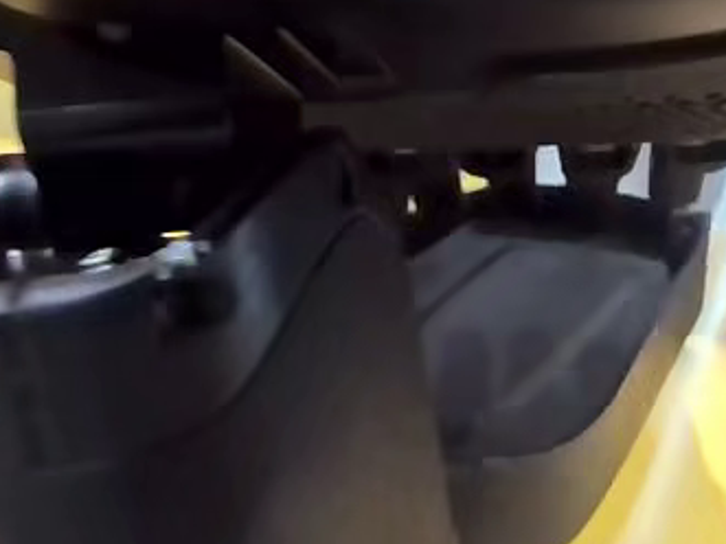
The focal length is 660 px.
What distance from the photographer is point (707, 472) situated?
0.186 metres

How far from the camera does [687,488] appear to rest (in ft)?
0.589

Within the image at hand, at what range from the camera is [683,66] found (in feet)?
0.185

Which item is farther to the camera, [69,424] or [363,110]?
[363,110]

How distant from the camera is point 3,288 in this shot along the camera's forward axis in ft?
0.150

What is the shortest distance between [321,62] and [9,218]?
2.9cm

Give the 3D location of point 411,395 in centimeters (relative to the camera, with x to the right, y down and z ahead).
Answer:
(0.5, 1.3, 7.1)

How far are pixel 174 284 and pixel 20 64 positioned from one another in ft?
0.102

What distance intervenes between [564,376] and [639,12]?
0.338 feet

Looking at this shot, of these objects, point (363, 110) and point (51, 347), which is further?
point (363, 110)

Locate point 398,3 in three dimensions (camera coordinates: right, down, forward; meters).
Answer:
(0.003, -0.021, 0.051)

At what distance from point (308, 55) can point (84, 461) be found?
0.036 metres

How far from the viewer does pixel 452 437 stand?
117mm

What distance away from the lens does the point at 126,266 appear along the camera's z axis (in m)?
0.047

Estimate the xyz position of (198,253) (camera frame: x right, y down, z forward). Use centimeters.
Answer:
(-1.1, -0.1, 4.8)

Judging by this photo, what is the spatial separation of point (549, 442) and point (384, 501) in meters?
0.059

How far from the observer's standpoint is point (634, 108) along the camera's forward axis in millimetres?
67

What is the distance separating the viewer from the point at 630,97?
6.3cm

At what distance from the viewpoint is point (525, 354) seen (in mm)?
151
